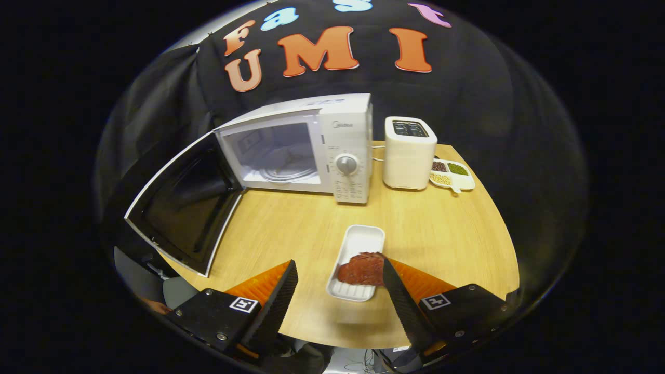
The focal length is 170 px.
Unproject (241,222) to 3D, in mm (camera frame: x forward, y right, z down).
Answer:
(394, -257, 87)

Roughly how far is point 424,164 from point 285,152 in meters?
0.444

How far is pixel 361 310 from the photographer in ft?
0.698

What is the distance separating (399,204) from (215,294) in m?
0.405

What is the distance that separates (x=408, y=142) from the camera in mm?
337

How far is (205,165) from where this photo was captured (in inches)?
13.02

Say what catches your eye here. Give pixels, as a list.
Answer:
- open microwave [311, 150]

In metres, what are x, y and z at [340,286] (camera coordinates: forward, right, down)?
(0.241, 0.003, 0.175)

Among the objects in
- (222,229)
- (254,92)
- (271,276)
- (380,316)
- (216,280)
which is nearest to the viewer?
(271,276)

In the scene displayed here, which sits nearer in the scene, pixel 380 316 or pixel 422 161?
pixel 380 316

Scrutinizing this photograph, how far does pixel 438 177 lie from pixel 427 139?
0.172 m

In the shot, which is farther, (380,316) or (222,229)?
(222,229)

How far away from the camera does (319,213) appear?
401 millimetres

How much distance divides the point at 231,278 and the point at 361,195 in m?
0.365

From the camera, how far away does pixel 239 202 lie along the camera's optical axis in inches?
17.99

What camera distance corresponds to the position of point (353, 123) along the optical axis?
259mm

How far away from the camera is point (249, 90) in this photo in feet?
2.169

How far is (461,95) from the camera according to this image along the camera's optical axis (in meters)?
0.458
